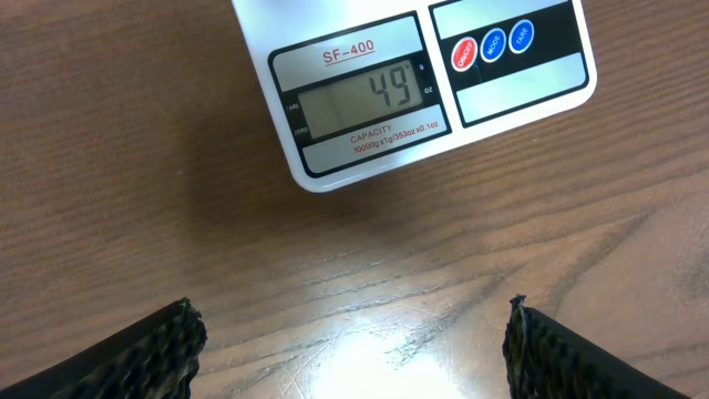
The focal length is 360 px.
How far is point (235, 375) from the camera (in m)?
0.160
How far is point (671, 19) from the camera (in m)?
0.191
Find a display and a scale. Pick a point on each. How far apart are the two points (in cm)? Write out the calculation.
Display: pixel (372, 94), depth ≈ 15.3 cm
Scale: pixel (397, 79), depth ≈ 15.4 cm
Difference in the image plane ≈ 1.3 cm
Depth difference = 15.4 - 15.3 = 0.1 cm
Distance = √(difference in the image plane² + depth difference²) = √(1.3² + 0.1²) = 1.3 cm
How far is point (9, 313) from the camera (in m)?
0.151
